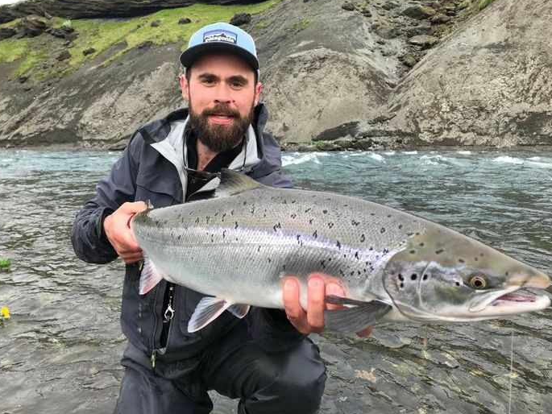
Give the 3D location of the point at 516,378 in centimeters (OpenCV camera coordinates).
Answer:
(208, 149, 380)

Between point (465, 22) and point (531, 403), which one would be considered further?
point (465, 22)

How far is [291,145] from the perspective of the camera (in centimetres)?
2841

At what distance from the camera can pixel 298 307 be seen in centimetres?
247

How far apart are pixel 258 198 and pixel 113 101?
39.3m

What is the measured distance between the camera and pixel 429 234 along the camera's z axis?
243cm

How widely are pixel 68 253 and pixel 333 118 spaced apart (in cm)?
2379

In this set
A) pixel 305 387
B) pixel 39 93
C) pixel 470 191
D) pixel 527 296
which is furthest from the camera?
pixel 39 93

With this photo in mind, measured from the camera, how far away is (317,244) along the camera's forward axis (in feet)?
8.17

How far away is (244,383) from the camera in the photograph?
305cm

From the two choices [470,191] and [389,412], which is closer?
[389,412]

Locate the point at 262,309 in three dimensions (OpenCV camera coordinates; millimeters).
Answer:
(-87, 657, 2805)

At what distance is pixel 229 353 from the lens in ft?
10.2

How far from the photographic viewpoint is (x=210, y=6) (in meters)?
56.7

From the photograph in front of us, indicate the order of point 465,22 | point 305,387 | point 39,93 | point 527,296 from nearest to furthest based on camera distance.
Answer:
point 527,296, point 305,387, point 465,22, point 39,93

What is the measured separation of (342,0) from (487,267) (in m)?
42.2

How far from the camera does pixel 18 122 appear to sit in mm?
40885

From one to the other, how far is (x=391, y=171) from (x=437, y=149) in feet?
29.9

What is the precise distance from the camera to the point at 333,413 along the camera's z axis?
3450mm

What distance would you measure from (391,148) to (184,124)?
22577 mm

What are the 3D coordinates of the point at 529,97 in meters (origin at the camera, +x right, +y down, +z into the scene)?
(14.49, -6.28, 25.01)

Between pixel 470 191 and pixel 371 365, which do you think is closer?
pixel 371 365

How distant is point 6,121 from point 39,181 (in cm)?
3191
